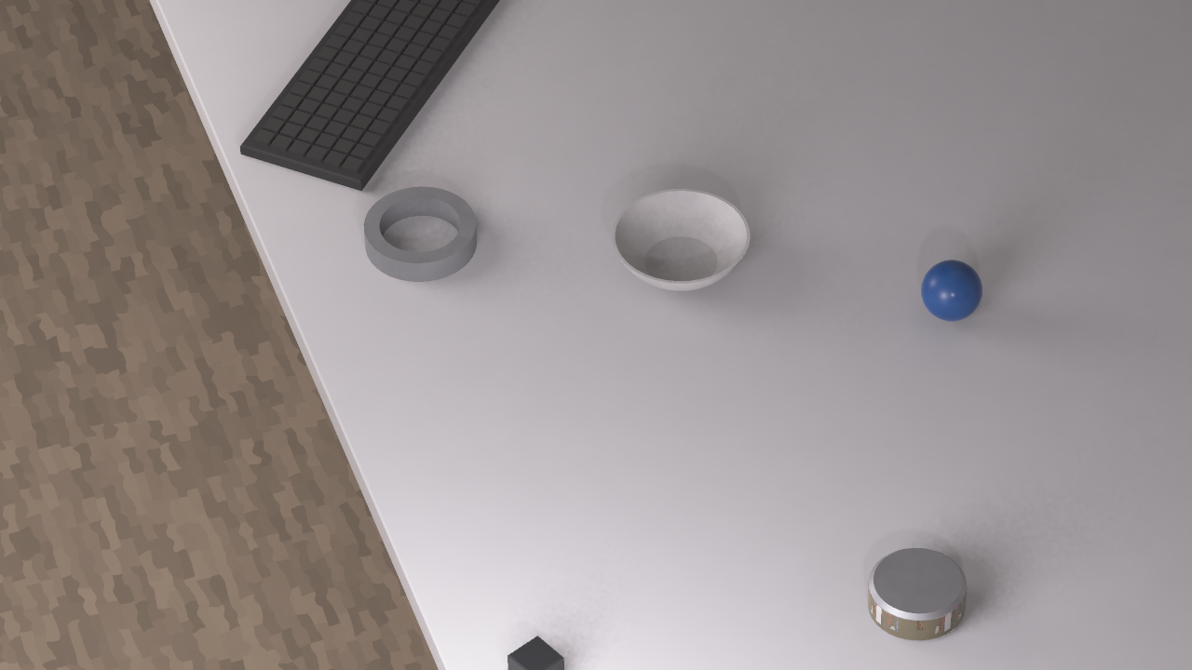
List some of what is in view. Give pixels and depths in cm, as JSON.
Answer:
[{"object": "bowl", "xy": [681, 238], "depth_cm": 443.7}]

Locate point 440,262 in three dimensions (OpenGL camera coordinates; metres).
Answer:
(-0.144, 0.067, -4.395)

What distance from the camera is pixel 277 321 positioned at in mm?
5509

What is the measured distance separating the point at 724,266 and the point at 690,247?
0.147 ft

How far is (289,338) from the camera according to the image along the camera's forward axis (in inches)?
216.11

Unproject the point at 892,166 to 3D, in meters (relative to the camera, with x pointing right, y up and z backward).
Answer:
(0.283, 0.162, -4.511)

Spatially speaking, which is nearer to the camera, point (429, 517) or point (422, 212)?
point (429, 517)

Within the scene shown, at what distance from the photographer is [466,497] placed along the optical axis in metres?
4.21

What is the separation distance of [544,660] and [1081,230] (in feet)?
2.48

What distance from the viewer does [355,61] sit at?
460.5 cm

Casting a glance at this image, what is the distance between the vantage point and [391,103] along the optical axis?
4560 mm

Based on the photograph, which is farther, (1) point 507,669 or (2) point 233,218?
(2) point 233,218

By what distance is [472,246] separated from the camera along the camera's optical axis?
4.42m

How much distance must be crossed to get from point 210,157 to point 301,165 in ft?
4.01

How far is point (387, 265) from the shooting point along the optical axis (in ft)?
14.45

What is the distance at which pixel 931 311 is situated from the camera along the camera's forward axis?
4338 mm

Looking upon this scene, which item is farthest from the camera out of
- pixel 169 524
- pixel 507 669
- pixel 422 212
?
pixel 169 524

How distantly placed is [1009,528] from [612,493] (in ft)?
1.16
